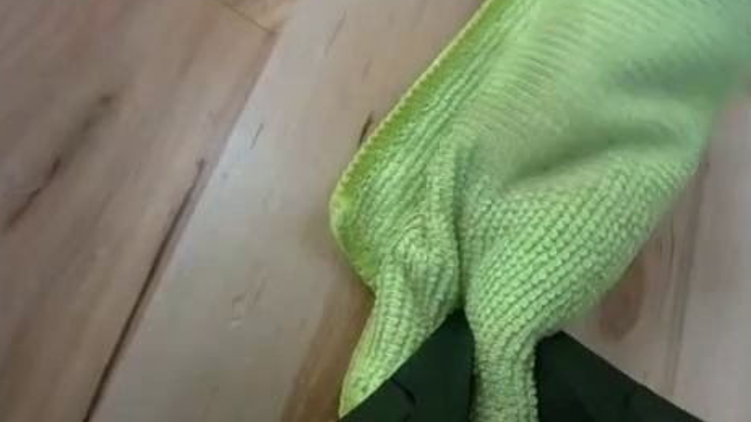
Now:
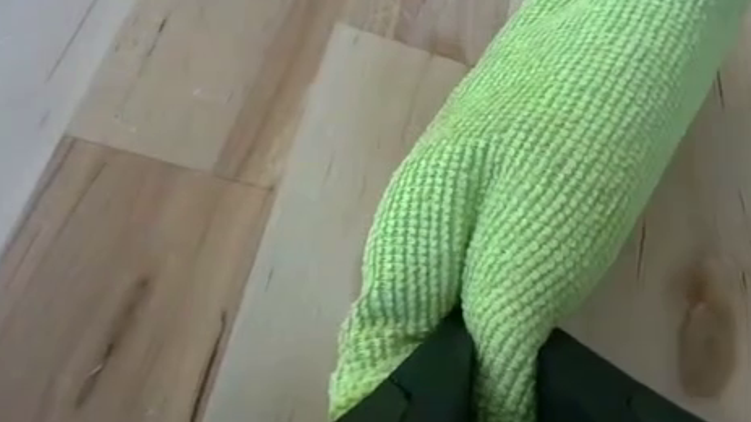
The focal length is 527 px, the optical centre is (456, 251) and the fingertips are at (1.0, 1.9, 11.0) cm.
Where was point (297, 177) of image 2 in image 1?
[302, 28]
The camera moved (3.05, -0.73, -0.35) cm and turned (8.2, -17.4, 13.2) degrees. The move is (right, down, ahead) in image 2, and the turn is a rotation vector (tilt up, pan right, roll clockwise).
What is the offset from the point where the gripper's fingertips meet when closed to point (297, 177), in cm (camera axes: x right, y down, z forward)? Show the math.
Same point in image 1: (302, 28)
Lens distortion: small
Corrected for the turn = (302, 28) rotated by (-8.2, 17.4, -13.2) degrees = (434, 140)
Disparity in x = 434 - 297 = 137 px
Pixels from centre = 434 - 456 = -22 px
Depth = (focal length * move right - pixels from centre * move ahead) / disparity = (527 * 3.05 - (-22) * (-0.35)) / 137 = (1607.35 - 7.7) / 137 = 1599.65 / 137 = 11.7 cm
Right of the camera = (x - centre x) * depth / focal length = (297 - 456) * 11.7 / 527 = -3.5 cm
Down from the camera = (y - centre y) * depth / focal length = (177 - 251) * 11.7 / 527 = -1.6 cm
From the fingertips = (right, down, depth) - fingertips = (-3.5, -1.6, 11.7) - (1.0, 1.9, 11.0) = (-4.5, -3.5, 0.7) cm
If I closed now, would that point be between the fingertips? no
